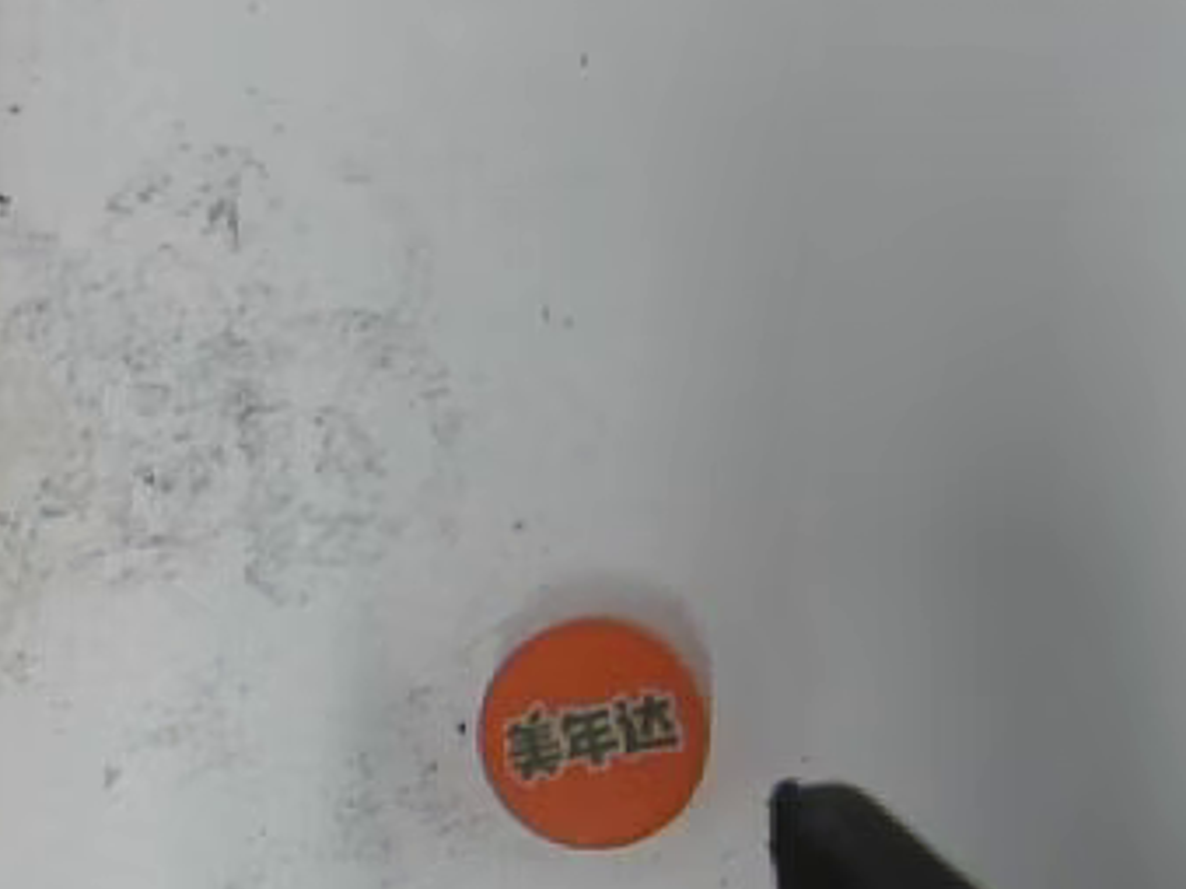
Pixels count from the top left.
What does the round orange plastic cap measure across, in cm?
Roughly 2.8cm.
